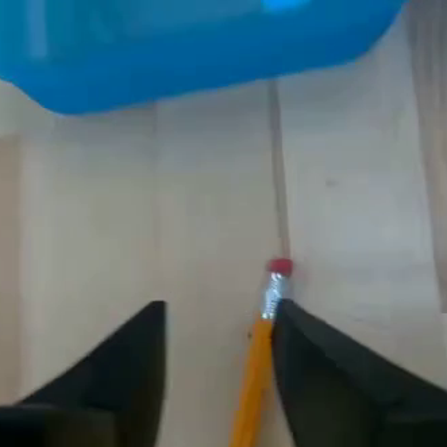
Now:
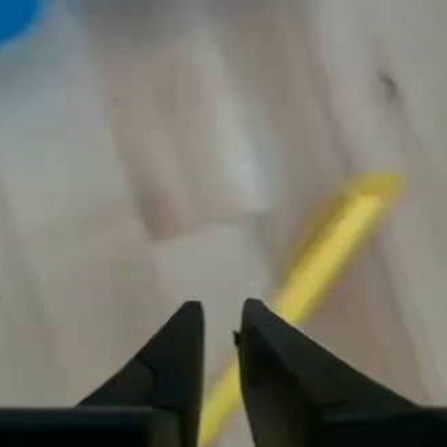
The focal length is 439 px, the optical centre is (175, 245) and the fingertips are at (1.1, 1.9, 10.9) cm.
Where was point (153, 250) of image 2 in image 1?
[442, 318]
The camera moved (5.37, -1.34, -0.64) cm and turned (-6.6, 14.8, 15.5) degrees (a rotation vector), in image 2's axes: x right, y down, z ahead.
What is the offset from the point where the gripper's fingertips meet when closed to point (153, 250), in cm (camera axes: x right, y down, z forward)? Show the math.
Same point in image 1: (442, 318)
Lens distortion: small
Corrected for the turn = (442, 318) rotated by (6.6, -14.8, -15.5) degrees = (307, 211)
Disparity in x = 307 − 153 = 154 px
Pixels from centre = 307 − 175 = 132 px
Depth = (focal length × move right − pixels from centre × move ahead) ÷ disparity = (439 × 5.37 − 132 × (-0.64)) ÷ 154 = (2357.43 − (-84.48)) ÷ 154 = 2441.91 ÷ 154 = 15.9 cm
Right of the camera = (x − centre x) × depth ÷ focal length = (153 − 175) × 15.9 ÷ 439 = -0.8 cm
Down from the camera = (y − centre y) × depth ÷ focal length = (250 − 245) × 15.9 ÷ 439 = 0.2 cm
Offset = (right, down, depth) − fingertips = (-0.8, 0.2, 15.9) − (1.1, 1.9, 10.9) = (-1.9, -1.7, 5.0) cm
If I closed now, would that point be between the fingertips? no
